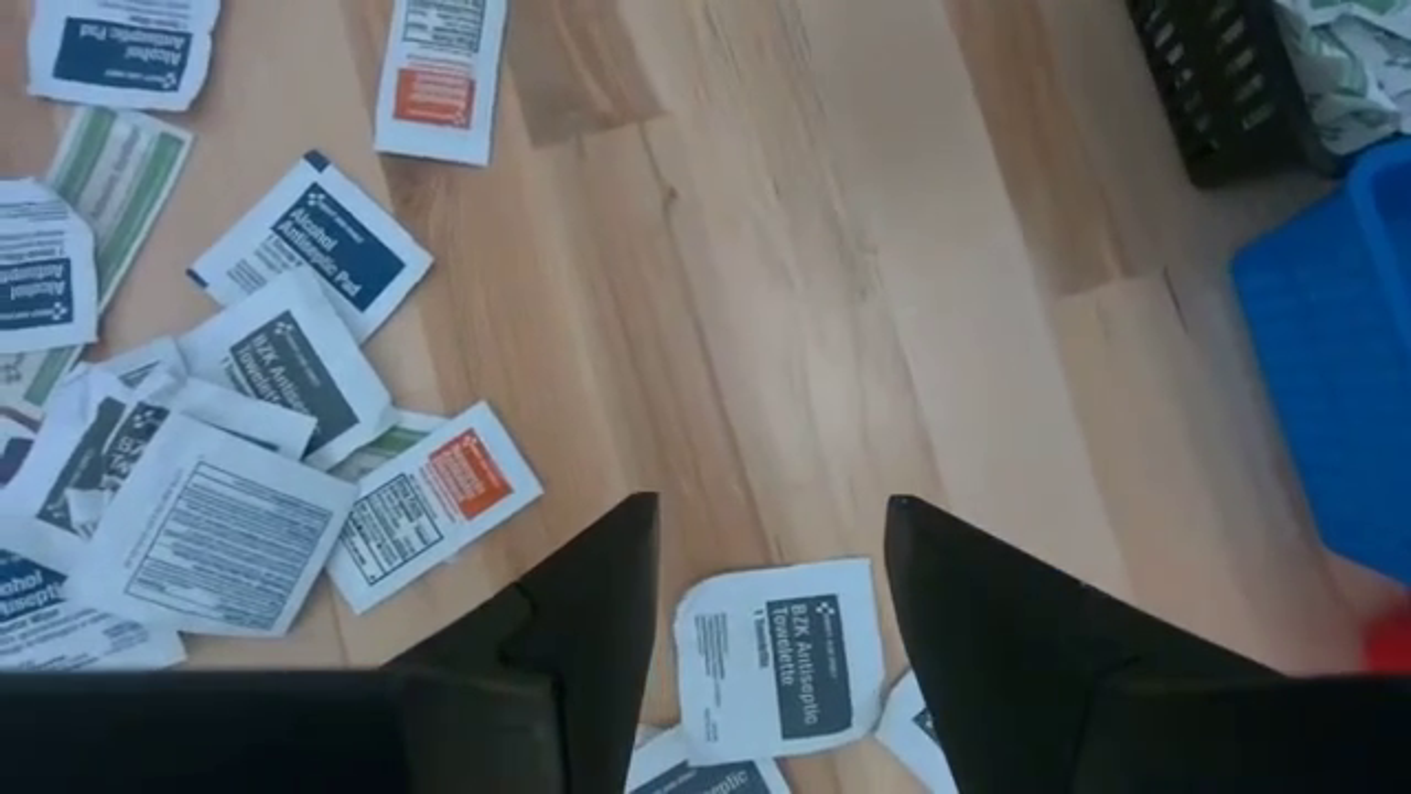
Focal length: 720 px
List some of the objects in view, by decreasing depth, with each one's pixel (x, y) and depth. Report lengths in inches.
- white alcohol pad packet: [437, 98]; 8.2 in
- white alcohol pad packet: [120, 54]; 8.1 in
- white alcohol pad packet: [316, 219]; 8.1 in
- green and white packet: [117, 170]; 8.1 in
- white alcohol pad packet: [408, 428]; 7.9 in
- white alcohol pad packet: [47, 252]; 7.9 in
- white alcohol pad packet: [468, 477]; 7.8 in
- white alcohol pad packet: [781, 660]; 7.8 in
- white alcohol pad packet: [285, 345]; 7.7 in
- white alcohol pad packet: [16, 437]; 7.7 in
- white alcohol pad packet: [137, 365]; 7.7 in
- white alcohol pad packet: [40, 629]; 7.2 in
- white alcohol pad packet: [214, 532]; 7.2 in
- black plastic basket: [1231, 93]; 7.0 in
- blue plastic basket: [1326, 298]; 6.7 in

